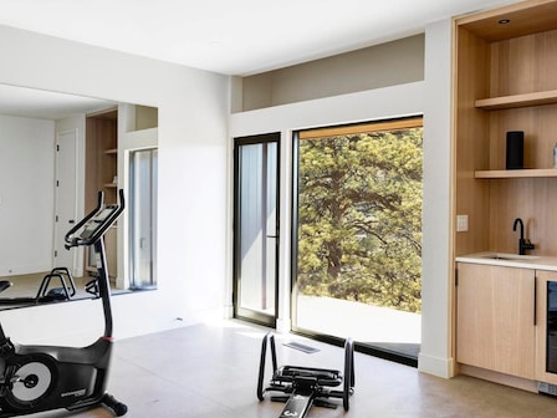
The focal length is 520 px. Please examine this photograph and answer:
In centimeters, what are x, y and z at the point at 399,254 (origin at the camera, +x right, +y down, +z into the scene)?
(143, 54, 622)

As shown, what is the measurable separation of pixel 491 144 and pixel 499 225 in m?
0.66

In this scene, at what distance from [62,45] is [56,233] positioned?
1610 millimetres

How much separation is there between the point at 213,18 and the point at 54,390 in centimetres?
280

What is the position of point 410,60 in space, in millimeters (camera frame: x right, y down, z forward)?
(1177, -1323, 4714)

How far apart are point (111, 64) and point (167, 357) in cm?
267

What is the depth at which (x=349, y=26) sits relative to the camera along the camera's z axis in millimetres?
4126

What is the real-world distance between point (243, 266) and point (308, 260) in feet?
4.67

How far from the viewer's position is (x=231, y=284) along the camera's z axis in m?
5.82

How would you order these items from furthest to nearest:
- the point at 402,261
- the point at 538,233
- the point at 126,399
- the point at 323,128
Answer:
the point at 402,261, the point at 323,128, the point at 538,233, the point at 126,399

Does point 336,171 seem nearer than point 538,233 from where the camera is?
No

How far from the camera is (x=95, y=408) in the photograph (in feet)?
10.7

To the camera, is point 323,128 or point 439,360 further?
point 323,128

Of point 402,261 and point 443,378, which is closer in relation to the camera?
point 443,378

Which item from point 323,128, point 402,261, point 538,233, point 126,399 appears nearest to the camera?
point 126,399

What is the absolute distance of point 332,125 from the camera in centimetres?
484

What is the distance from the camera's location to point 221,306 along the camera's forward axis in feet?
18.9

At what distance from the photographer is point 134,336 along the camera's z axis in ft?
16.2

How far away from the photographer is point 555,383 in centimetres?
348

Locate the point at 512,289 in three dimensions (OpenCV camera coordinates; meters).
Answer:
(1.63, 0.56, 3.68)

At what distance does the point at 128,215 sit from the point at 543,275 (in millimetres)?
3575

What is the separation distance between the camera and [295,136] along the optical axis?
5265 mm

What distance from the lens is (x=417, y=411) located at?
3.31 metres
